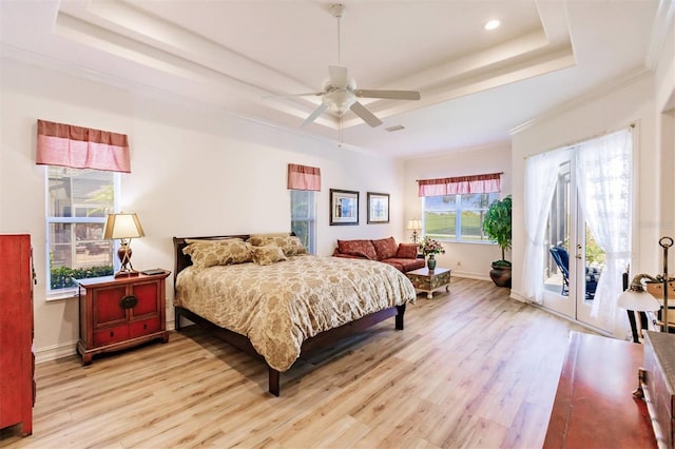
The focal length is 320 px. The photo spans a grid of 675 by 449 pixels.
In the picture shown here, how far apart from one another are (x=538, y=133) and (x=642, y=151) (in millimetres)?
1670

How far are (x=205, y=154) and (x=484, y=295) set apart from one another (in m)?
4.93

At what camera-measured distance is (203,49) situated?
10.5 ft

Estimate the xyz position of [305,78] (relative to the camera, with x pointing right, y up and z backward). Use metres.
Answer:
(-0.40, 1.81, -3.92)

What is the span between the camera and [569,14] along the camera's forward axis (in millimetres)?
2289

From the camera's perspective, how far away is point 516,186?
5180 millimetres

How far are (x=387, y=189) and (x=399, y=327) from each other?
4.15m

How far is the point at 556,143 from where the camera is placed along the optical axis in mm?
4289

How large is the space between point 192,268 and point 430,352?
2.80m

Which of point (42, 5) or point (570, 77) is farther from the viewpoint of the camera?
point (570, 77)

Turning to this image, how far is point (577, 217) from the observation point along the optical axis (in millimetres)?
4090

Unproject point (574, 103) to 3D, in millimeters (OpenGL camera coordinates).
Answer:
(2937, 1498, -3916)

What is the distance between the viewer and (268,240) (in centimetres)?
446

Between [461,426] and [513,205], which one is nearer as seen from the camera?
[461,426]

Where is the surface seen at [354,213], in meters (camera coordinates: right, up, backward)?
(0.36, 0.23, -6.50)

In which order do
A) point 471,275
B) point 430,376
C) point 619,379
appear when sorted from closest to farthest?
point 619,379 → point 430,376 → point 471,275

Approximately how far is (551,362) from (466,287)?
312 cm

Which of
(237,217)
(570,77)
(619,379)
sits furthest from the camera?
(237,217)

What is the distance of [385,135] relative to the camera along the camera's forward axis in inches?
215

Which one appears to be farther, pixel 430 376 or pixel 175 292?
pixel 175 292

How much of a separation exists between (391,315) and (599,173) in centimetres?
289

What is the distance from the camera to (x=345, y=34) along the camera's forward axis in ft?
9.87

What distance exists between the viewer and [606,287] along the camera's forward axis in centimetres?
350
